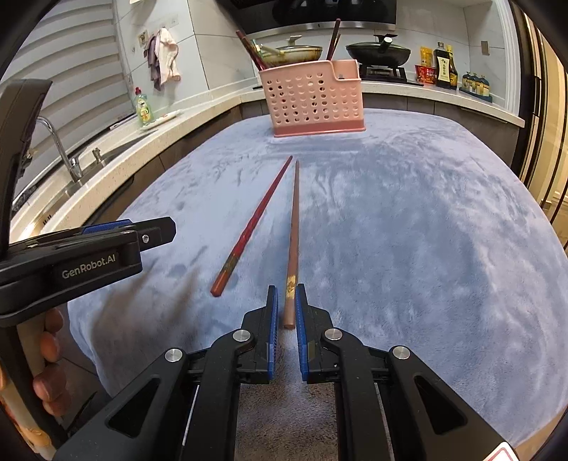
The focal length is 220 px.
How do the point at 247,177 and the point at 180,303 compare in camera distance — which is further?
the point at 247,177

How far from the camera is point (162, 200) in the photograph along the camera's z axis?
310 mm

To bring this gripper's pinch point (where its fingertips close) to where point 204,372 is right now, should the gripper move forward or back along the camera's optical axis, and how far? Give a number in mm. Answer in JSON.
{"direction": "back", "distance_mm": 76}

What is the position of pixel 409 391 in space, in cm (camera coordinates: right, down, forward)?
(3.5, 4.4, 4.4)

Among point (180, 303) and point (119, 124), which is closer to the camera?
point (180, 303)

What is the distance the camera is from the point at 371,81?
2.163 ft

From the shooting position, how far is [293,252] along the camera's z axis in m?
0.178

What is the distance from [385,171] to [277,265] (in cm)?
18.5

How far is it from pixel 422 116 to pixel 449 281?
1.714 ft

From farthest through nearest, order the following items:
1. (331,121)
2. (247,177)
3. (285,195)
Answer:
(331,121) → (247,177) → (285,195)

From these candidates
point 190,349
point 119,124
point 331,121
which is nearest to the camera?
point 190,349

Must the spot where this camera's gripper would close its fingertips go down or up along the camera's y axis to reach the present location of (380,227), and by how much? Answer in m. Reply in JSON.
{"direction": "up", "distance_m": 0.046}

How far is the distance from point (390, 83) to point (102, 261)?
3.204 ft

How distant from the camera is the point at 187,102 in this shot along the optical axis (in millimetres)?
816

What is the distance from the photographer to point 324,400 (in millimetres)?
96

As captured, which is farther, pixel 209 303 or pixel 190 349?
pixel 209 303

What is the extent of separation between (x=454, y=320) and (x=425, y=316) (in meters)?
0.023

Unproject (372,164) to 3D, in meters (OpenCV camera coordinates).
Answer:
(0.116, -0.099, 0.266)

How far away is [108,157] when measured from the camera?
2.026 feet

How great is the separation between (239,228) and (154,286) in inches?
4.17

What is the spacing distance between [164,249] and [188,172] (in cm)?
20.5

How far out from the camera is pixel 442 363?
91mm

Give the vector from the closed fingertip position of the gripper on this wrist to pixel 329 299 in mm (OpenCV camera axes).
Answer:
(29, 5, 16)

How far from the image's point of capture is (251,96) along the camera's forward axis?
30.04 inches

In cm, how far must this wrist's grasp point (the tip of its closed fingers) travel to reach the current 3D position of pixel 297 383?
5.3

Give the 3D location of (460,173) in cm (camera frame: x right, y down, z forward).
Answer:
(23.9, -8.9, 22.1)

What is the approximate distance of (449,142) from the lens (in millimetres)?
300
